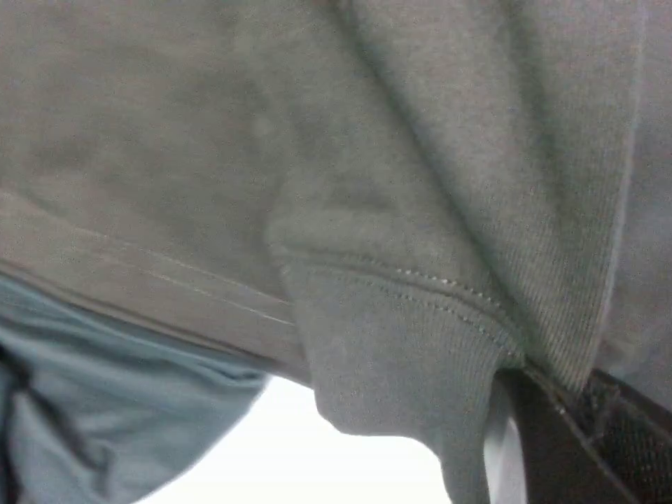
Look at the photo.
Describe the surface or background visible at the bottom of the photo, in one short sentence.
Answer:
It is a plain, bright white area.
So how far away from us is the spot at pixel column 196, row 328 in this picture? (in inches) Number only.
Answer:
8
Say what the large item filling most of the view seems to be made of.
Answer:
Soft knit fabric, perhaps cotton.
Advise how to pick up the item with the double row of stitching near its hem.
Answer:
Pinch a fold and lift gently.
